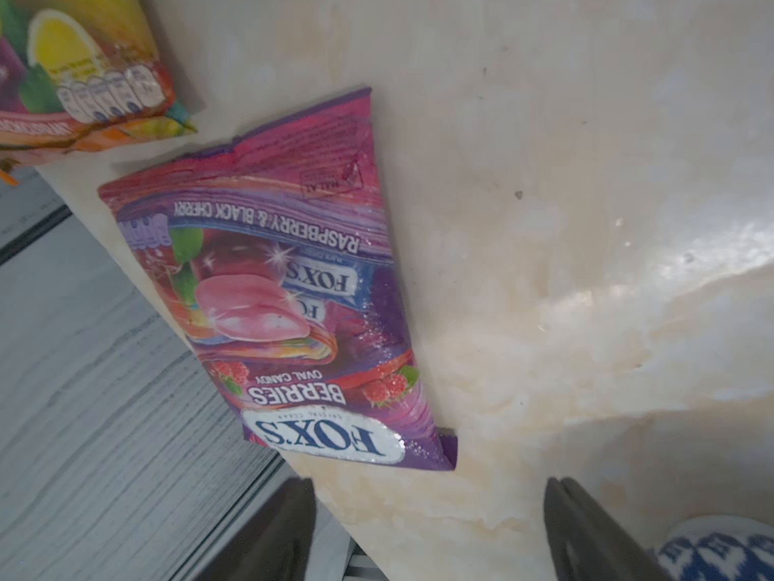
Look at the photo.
| jaw alignment to the purple bag at (283, 287) (m; positive means right and up) | [-0.05, +0.03] |
| fingertip plane to the purple bag at (283, 287) (m) | 0.05 |
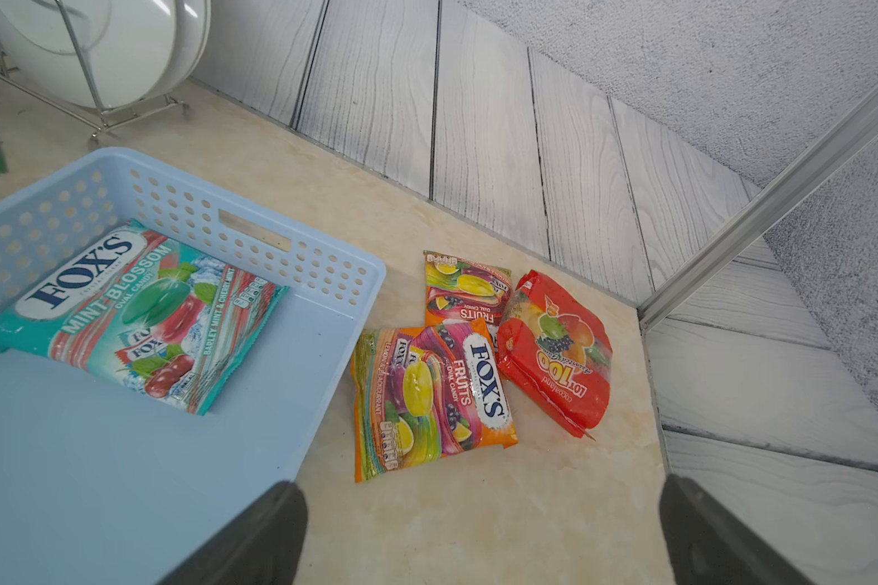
| fingertip plane to the red bag at (561, 356) (m) | 0.28 |
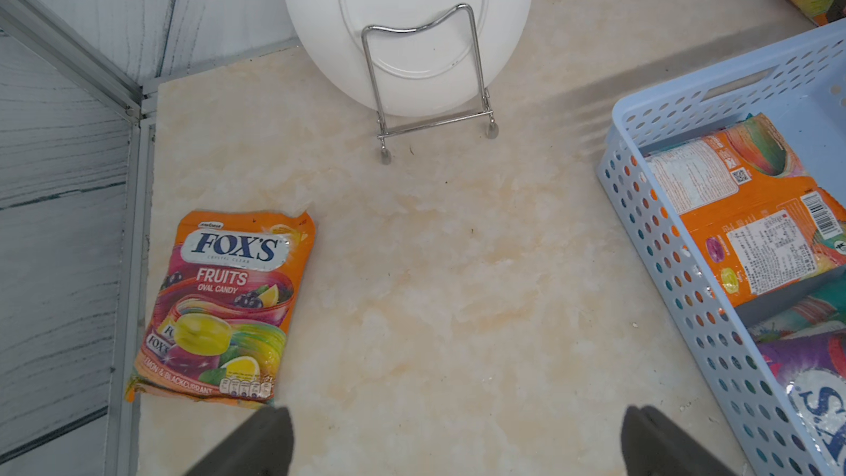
| fingertip plane to the teal bag at (832, 295) (m) | 0.16 |
